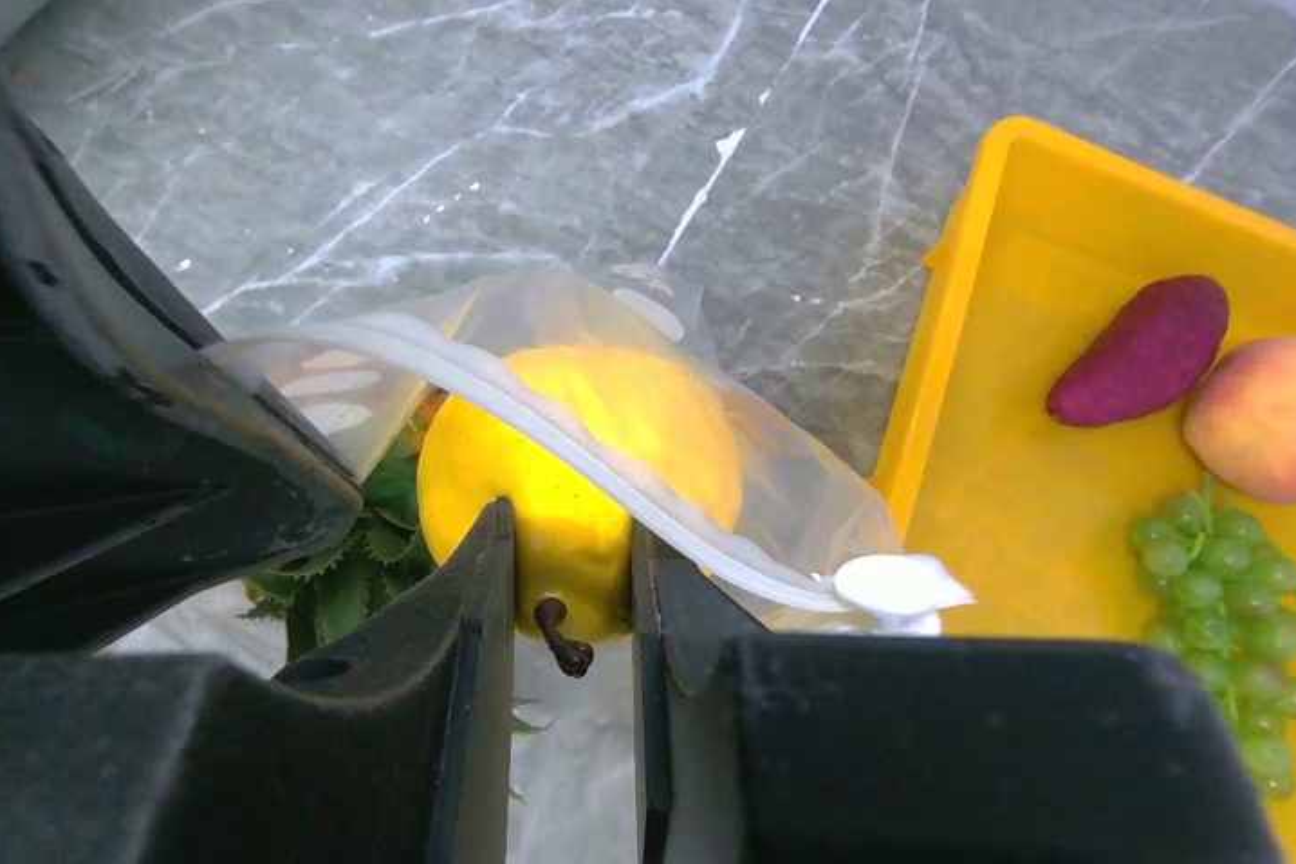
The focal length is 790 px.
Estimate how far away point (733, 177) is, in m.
0.414
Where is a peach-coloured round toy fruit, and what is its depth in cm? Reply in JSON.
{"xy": [1275, 430], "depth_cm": 35.2}
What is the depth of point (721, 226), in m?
0.407
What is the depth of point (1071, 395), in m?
0.373
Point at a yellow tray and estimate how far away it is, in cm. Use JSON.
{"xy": [1015, 489], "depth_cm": 39.3}
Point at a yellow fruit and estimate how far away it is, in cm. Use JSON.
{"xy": [638, 395], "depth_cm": 16.7}
